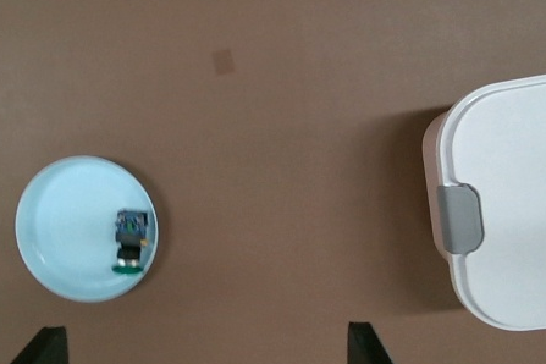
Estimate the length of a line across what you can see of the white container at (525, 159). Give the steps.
True size ≈ 23.5 cm
Edges: (525, 80), (525, 329)
Apparent size = 329 - 80 = 249 px
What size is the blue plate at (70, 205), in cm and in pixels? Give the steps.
True size ≈ 18.6 cm
Edges: (87, 156), (87, 301)
Apparent size = 301 - 156 = 145 px
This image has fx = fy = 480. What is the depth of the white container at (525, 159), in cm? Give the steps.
Depth = focal length · true size / apparent size = 480 · 23.5 / 249 = 45.3 cm
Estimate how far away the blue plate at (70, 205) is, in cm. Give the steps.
Depth = focal length · true size / apparent size = 480 · 18.6 / 145 = 61.6 cm
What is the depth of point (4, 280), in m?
0.628
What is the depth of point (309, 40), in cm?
58.5
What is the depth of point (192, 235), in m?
0.610
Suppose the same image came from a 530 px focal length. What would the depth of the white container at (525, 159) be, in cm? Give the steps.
Depth = focal length · true size / apparent size = 530 · 23.5 / 249 = 50.0 cm
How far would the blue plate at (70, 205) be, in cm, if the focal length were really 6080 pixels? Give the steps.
Depth = focal length · true size / apparent size = 6080 · 18.6 / 145 = 779.9 cm
